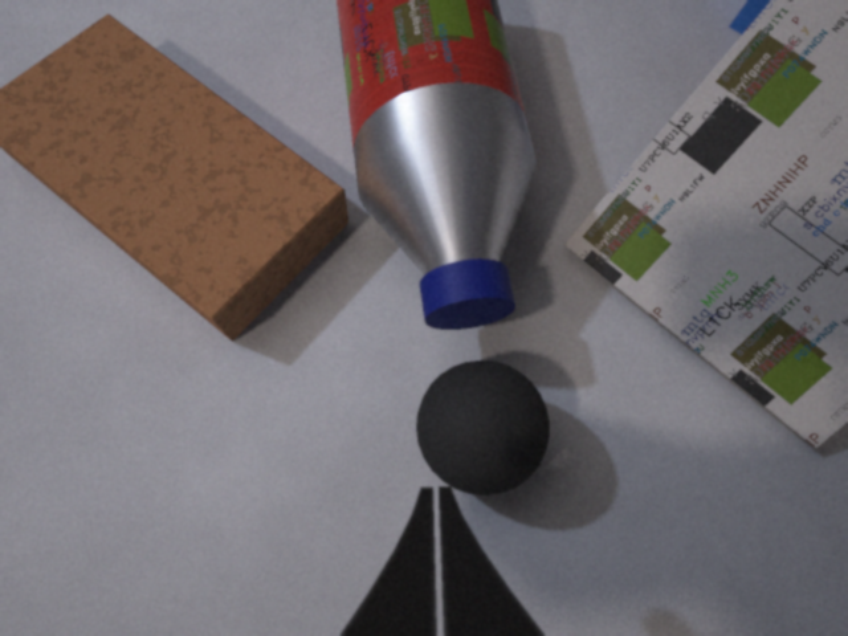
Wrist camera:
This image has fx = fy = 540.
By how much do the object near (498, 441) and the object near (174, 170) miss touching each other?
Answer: 68 millimeters
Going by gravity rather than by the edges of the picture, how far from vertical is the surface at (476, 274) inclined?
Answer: 86°
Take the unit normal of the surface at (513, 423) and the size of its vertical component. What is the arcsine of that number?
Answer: 74°
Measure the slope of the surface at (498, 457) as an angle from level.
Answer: 34°
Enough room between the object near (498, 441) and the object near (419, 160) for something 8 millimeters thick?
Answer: yes
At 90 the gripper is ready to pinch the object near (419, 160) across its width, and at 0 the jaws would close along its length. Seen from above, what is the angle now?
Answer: 84°
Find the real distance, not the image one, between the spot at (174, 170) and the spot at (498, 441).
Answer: 147 millimeters
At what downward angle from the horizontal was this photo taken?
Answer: 70°
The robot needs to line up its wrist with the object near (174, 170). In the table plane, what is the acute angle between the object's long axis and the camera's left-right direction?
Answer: 38°
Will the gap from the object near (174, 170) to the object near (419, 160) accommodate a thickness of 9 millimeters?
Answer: no
